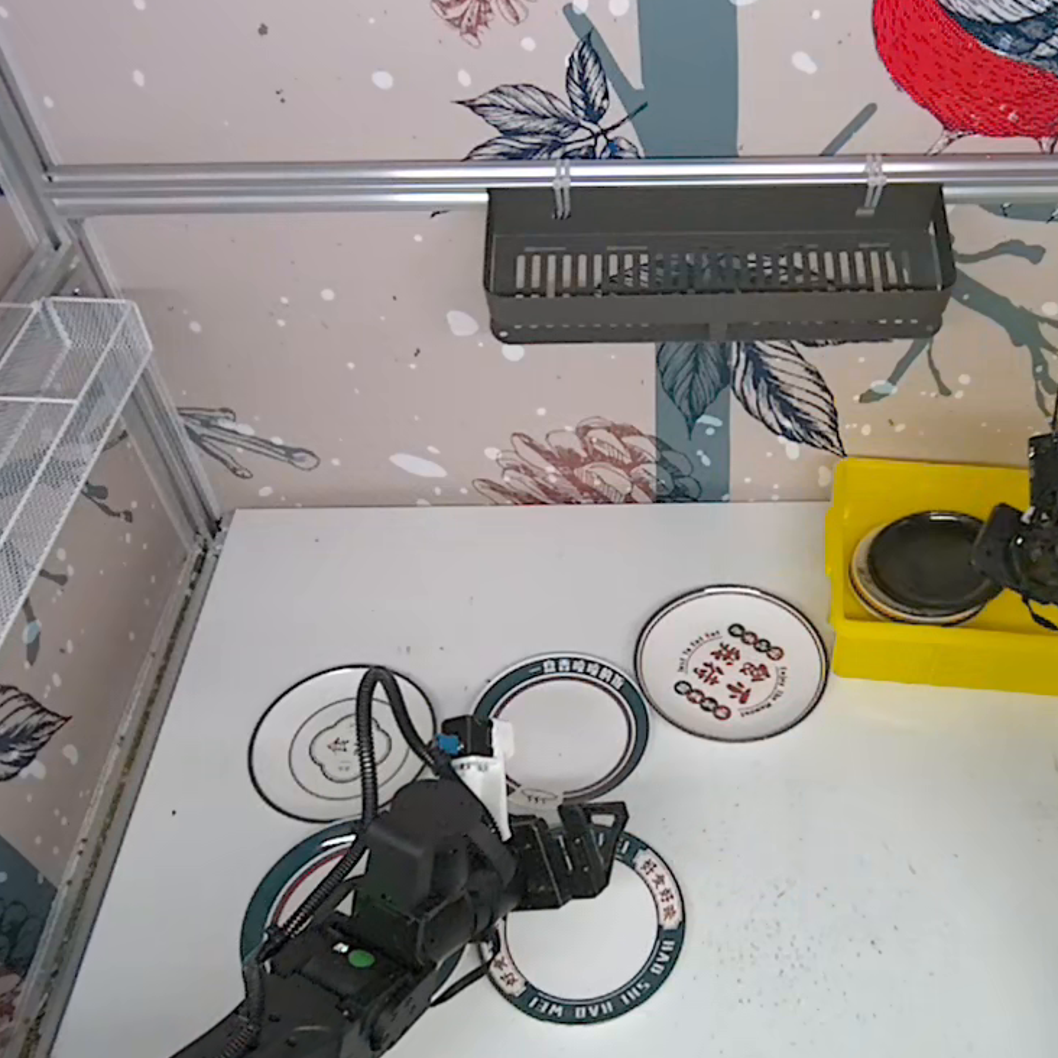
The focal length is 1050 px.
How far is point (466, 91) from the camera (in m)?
0.937
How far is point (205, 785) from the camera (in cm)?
101.0
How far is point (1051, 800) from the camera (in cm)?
100.5
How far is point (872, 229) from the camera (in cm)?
96.4
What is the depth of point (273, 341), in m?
1.111
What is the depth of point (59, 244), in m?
0.983
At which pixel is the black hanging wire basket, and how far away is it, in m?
(726, 262), 1.093 m
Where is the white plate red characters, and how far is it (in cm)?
(724, 662), 110.4 cm
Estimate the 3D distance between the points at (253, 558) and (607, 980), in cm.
66.6
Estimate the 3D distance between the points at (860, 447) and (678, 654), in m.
0.356
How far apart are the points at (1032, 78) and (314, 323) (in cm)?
73.6
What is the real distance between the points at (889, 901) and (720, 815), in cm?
16.9
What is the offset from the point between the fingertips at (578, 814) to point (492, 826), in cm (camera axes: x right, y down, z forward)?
-5.9, -0.6, -7.2
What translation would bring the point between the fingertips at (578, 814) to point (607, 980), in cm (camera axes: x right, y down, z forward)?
2.2, 14.5, 2.9
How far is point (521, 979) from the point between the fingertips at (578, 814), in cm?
15.4
